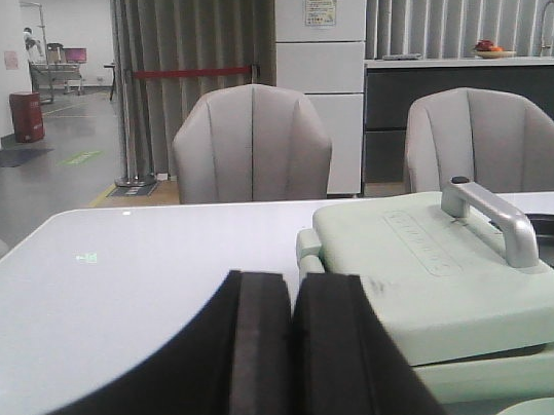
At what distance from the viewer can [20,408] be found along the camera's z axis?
420 millimetres

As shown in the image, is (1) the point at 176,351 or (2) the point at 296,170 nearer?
(1) the point at 176,351

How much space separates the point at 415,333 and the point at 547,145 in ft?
3.91

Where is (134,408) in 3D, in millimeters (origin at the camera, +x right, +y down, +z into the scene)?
(-19, 26, 68)

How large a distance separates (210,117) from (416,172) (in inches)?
25.94

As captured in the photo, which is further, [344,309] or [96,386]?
[96,386]

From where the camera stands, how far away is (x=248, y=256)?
709mm

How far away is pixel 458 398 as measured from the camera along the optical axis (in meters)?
0.37

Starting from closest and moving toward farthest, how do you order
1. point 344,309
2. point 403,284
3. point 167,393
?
point 167,393, point 344,309, point 403,284

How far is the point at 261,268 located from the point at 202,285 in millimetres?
83

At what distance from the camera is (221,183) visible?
63.83 inches

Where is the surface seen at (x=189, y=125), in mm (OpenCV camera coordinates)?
(-261, -245, 1513)

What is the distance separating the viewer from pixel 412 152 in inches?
52.06

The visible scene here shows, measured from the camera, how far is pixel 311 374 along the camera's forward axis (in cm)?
7.9

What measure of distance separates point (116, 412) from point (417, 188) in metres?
1.30

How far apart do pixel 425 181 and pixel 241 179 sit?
1.963 ft

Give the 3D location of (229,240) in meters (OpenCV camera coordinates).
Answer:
(-0.071, 0.050, 0.766)

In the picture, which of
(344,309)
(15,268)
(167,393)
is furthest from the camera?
(15,268)

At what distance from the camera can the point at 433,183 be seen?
1.35 metres

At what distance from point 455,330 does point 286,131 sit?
130.8 cm

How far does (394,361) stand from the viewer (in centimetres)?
8.4

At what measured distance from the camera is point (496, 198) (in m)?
0.44

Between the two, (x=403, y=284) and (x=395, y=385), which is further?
(x=403, y=284)
